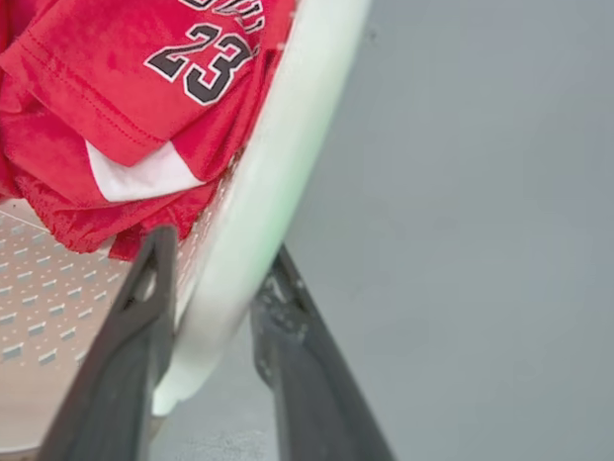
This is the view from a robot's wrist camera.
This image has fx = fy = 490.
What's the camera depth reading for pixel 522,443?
28.0 centimeters.

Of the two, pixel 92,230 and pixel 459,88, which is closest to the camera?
Pixel 92,230.

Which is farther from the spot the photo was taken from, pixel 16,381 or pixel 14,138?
Pixel 14,138.

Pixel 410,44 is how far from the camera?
26.6 centimeters.

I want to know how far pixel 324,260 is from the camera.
27.1 centimeters.

